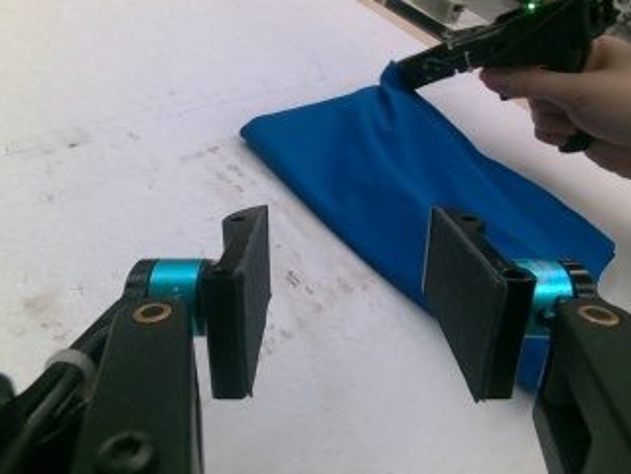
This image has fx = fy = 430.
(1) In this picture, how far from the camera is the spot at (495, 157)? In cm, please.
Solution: Roughly 36.7 cm from the viewpoint.
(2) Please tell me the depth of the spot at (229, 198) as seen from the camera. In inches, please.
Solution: 9.3 in or so.
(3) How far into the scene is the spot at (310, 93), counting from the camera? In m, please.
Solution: It's 0.344 m away.
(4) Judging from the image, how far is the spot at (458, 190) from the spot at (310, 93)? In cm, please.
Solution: Around 14.0 cm, point to point.
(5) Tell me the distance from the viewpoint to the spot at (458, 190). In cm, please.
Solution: I'd say 29.7 cm.
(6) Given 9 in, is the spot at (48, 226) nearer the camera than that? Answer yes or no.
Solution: yes
